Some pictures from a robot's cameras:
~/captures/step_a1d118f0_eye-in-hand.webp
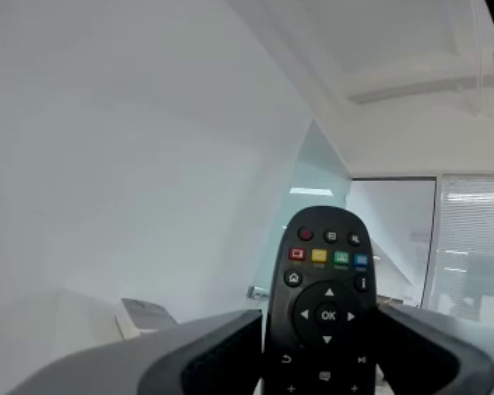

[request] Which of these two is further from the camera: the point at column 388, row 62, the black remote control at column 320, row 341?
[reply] The point at column 388, row 62.
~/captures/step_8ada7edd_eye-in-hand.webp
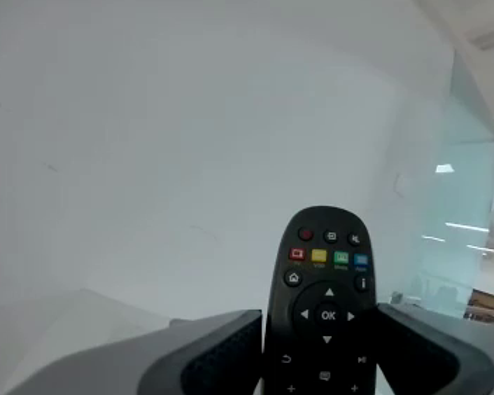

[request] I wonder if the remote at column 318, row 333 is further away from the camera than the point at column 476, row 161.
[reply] No.
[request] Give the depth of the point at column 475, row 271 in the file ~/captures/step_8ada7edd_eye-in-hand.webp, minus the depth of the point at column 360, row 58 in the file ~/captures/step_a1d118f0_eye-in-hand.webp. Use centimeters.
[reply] -110 cm.
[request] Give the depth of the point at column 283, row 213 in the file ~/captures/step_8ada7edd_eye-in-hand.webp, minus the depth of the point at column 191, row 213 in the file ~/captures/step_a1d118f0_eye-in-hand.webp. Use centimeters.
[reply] -54 cm.
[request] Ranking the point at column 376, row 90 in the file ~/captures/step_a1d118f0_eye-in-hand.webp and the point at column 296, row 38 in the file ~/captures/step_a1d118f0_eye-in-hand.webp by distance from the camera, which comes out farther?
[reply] The point at column 376, row 90 in the file ~/captures/step_a1d118f0_eye-in-hand.webp.
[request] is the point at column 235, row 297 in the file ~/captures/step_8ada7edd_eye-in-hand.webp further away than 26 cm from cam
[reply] Yes.
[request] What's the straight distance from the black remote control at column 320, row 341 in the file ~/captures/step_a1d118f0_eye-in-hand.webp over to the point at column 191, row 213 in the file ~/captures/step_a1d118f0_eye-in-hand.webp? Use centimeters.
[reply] 110 cm.
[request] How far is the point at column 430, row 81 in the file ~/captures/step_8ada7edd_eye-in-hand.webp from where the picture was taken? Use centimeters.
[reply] 70 cm.
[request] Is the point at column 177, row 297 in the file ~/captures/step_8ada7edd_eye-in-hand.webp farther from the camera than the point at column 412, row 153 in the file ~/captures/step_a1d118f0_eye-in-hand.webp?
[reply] No.
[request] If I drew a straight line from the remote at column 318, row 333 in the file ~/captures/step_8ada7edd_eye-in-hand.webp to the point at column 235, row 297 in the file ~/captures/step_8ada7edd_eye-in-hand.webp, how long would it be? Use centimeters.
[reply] 54 cm.
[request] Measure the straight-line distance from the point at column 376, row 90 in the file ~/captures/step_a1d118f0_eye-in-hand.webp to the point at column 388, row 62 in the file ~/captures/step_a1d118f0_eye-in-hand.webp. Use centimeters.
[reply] 38 cm.
